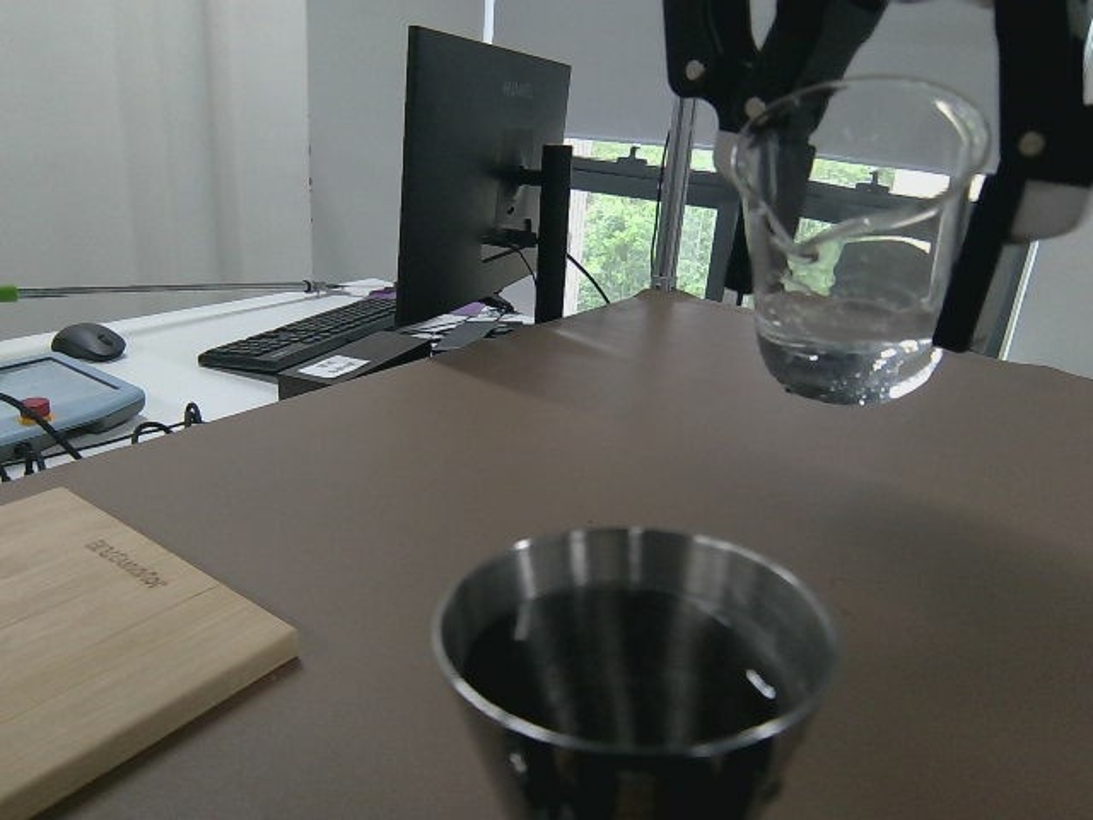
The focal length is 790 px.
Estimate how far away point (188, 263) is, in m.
2.488
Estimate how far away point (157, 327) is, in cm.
128.4
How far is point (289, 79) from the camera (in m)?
2.192
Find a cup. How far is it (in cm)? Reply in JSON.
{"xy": [639, 673], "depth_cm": 11.4}
